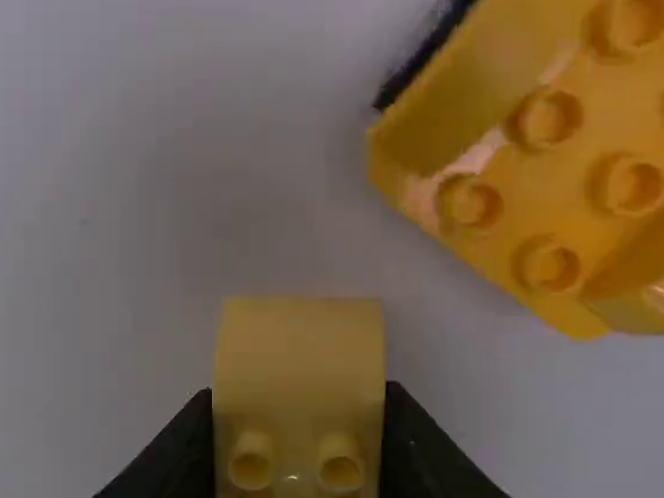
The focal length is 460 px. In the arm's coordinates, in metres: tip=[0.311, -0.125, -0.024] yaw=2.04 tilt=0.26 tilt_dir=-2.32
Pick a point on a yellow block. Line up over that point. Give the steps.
Yellow block: pixel (299, 363)
Spot straight below the gripper: (299, 410)
Gap right in the image ≈ 0.001 m
Gap up in the image ≈ 0.017 m
Image right, in the arm's axes = (cos(yaw), sin(yaw)) = (cos(2.04), sin(2.04)) = (-0.452, 0.892)
Image up, in the arm's axes = (-sin(yaw), cos(yaw)) = (-0.892, -0.452)
Move = gap right × image right + gap up × image up = 0.001 × (-0.452, 0.892) + 0.017 × (-0.892, -0.452) = (-0.016, -0.007) m
Target = tip + move = (0.311, -0.125) + (-0.016, -0.007) = (0.295, -0.132) m
Length of the move = √((-0.016)² + (-0.007)²) = 0.017 m
Lined up already (within 0.02 m)? 0.017 < 0.02, so yes
